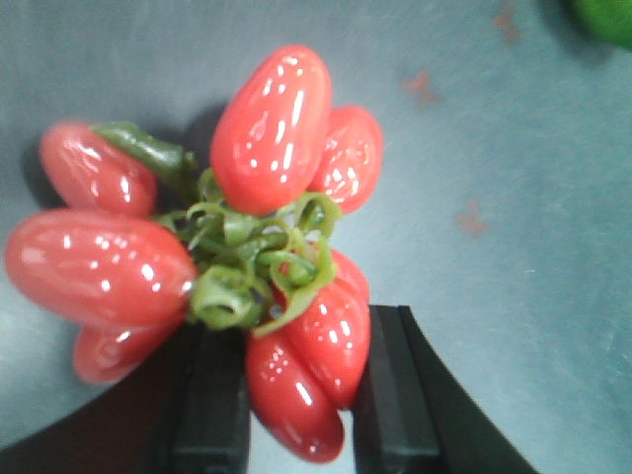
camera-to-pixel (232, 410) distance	7.9 cm
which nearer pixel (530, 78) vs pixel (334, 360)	pixel (334, 360)
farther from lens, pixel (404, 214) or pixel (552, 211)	pixel (552, 211)
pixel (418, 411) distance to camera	7.7 cm
